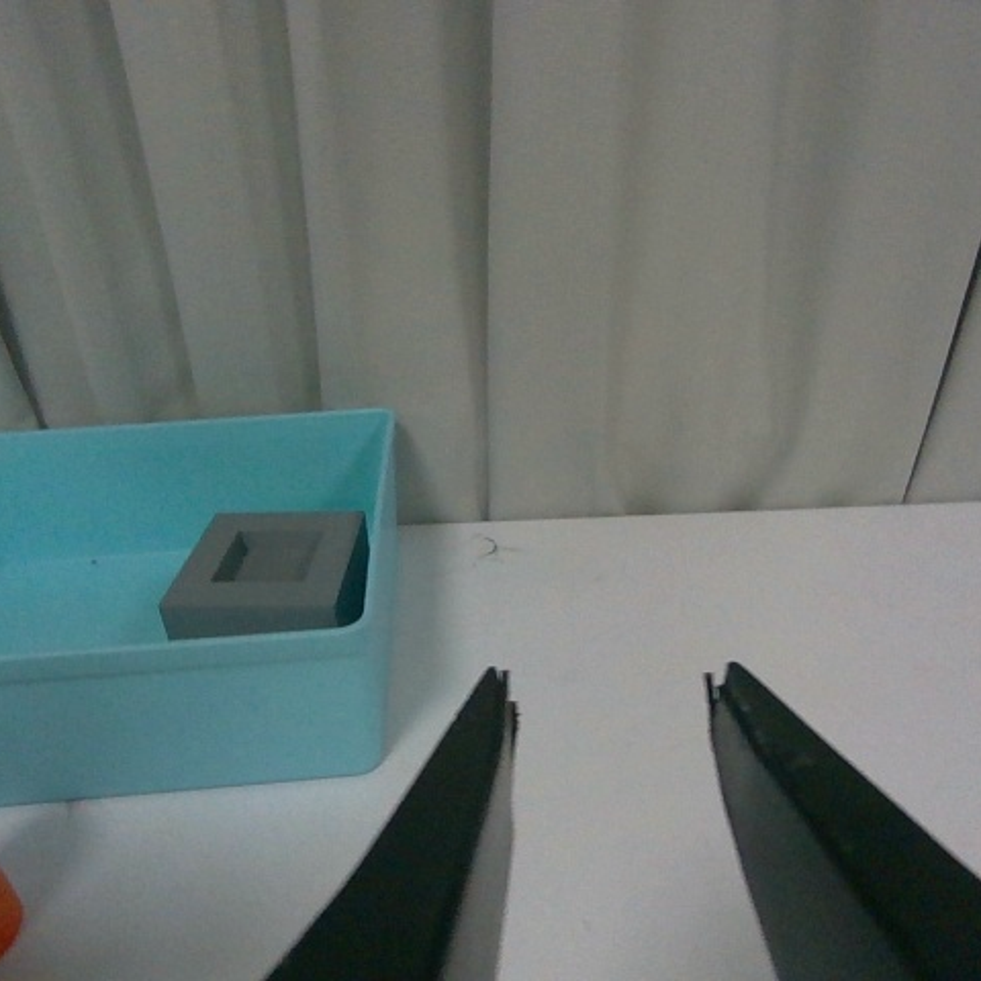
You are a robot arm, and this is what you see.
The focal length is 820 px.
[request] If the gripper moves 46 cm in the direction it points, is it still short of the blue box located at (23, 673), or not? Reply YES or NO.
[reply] NO
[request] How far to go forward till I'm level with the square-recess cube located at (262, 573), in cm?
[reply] About 30 cm
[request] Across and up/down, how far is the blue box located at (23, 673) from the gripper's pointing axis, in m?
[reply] Left by 0.22 m, down by 0.17 m
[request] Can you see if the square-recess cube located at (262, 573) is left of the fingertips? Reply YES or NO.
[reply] YES
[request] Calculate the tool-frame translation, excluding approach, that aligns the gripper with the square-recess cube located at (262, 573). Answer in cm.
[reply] Left by 15 cm, down by 19 cm
